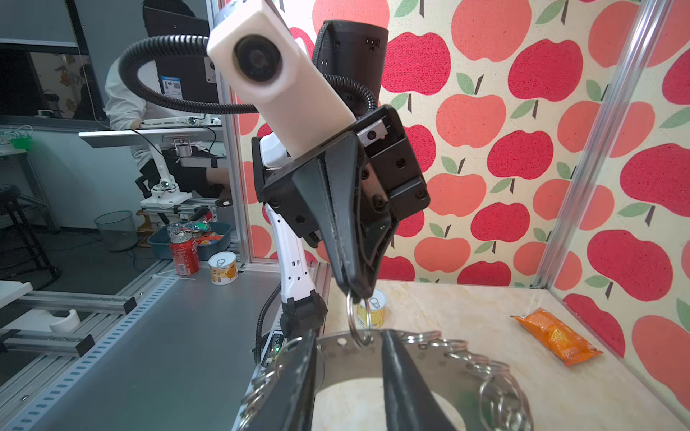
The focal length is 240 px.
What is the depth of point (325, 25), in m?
0.189
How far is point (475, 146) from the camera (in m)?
0.692
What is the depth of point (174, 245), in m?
0.709
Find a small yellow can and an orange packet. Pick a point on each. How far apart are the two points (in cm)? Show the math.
Small yellow can: pixel (224, 261), depth: about 72.8 cm
Orange packet: pixel (554, 334), depth: about 56.9 cm
Difference in the image plane: about 87.1 cm
Depth difference = 72.8 - 56.9 = 15.9 cm
Straight-line distance = sqrt(difference in the image plane^2 + depth difference^2) = sqrt(87.1^2 + 15.9^2) = 88.5 cm
